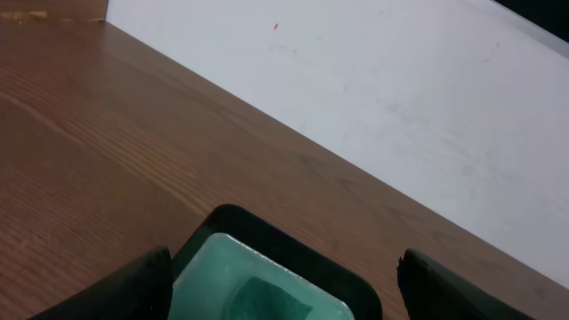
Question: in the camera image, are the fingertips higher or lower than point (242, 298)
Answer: Higher

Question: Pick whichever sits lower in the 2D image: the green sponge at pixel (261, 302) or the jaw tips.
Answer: The green sponge at pixel (261, 302)

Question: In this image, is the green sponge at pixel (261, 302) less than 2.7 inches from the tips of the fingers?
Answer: No

